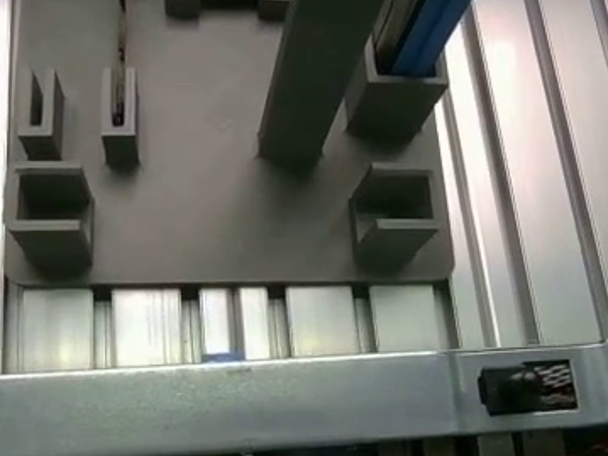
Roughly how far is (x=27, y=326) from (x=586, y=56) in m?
0.331

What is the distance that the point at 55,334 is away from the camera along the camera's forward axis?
286 mm

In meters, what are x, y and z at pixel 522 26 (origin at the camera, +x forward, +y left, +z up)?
(0.398, -0.121, 0.111)

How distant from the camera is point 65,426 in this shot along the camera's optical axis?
0.113 meters

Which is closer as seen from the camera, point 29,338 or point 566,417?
point 566,417

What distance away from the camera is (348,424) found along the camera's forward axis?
12.2 centimetres

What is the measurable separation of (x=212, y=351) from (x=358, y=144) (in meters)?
0.129

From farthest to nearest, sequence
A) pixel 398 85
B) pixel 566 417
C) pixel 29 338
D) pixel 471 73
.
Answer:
1. pixel 471 73
2. pixel 398 85
3. pixel 29 338
4. pixel 566 417

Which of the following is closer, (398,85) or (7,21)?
(398,85)

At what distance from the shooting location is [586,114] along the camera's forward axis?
38.1 centimetres

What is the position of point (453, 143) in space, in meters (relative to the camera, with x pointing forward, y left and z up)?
(0.361, -0.077, 0.043)

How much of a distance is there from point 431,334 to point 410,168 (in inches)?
3.10

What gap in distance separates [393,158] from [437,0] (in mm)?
89

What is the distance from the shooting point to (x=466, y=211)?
0.347m

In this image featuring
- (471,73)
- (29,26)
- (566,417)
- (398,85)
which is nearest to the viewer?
(566,417)

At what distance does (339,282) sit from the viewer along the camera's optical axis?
1.035 ft

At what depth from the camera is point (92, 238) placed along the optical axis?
29.7 cm

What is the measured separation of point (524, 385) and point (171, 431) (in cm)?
6.5

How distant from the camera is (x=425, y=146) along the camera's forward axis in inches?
13.91

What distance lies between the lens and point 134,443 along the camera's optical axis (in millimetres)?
114

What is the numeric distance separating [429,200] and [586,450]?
0.410 ft

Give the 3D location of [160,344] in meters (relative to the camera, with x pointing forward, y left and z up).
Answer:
(0.293, 0.065, -0.052)
